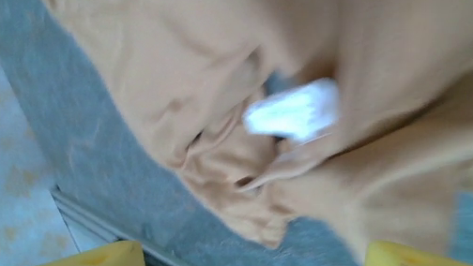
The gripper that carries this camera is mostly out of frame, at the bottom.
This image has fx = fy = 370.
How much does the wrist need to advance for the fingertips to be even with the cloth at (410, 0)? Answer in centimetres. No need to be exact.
About 8 centimetres.
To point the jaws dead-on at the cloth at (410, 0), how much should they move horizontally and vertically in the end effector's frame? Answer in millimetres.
Right: 62 millimetres, up: 52 millimetres.
